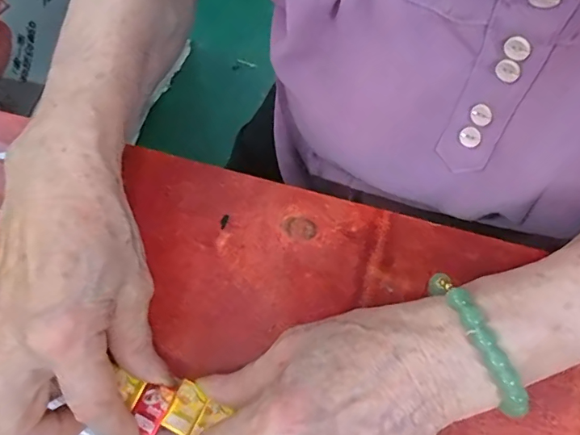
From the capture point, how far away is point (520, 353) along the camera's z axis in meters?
0.19

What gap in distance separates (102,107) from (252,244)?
0.364 ft

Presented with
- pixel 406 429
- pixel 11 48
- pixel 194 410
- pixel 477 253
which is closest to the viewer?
pixel 406 429

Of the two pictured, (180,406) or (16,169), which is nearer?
(16,169)

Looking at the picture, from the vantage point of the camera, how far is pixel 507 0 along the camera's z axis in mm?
206

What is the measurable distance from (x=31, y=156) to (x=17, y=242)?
0.134 feet

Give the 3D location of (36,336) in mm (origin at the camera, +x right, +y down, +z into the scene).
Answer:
(-103, 49, 187)

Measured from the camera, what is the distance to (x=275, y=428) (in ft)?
0.59

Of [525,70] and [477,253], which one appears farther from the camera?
[477,253]

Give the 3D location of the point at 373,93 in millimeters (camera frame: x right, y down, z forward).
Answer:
(51, -76, 278)

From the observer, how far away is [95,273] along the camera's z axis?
199 mm

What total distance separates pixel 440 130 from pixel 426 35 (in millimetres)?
58

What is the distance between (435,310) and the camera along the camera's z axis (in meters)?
0.20

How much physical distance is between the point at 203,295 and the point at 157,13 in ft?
0.58

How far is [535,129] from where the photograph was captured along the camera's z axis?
0.24 metres

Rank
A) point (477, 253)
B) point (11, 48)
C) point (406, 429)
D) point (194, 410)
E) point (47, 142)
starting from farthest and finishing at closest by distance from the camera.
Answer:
point (11, 48) > point (477, 253) > point (194, 410) > point (47, 142) > point (406, 429)

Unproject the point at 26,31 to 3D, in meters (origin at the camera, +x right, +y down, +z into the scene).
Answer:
(-0.369, -0.261, 0.644)

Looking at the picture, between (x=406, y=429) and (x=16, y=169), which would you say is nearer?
(x=406, y=429)

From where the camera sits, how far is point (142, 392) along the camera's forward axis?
0.788 feet

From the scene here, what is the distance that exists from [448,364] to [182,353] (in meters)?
0.15

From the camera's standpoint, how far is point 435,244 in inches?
10.65

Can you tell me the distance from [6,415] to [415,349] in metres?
0.17

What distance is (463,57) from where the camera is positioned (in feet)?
0.80
